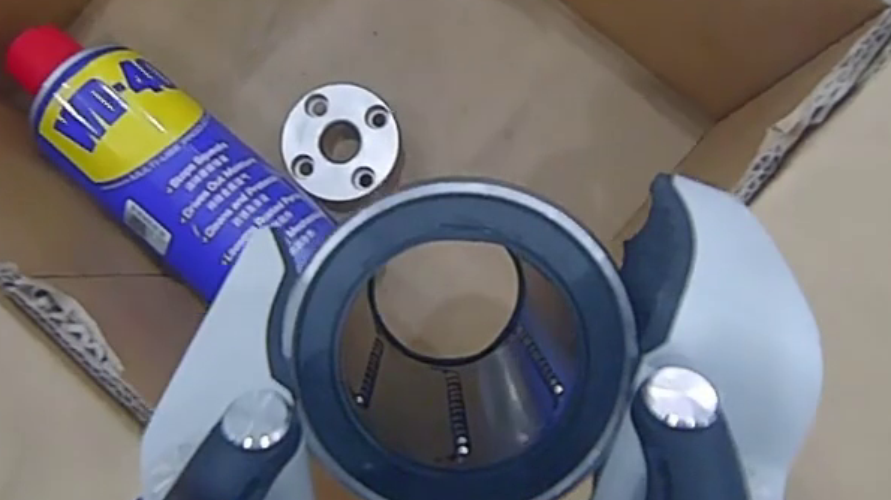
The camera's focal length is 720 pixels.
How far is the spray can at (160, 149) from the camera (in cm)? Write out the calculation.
Physical span ~ 6.1 cm
Endpoints: (107, 212), (200, 104)
Apparent span = sqrt((200 - 107)**2 + (212 - 104)**2) = 143 px
Depth = focal length * physical span / apparent span = 720 * 6.1 / 143 = 30.7 cm
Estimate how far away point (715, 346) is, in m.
0.089
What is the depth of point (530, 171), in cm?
35.1
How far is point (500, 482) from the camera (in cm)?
10.6
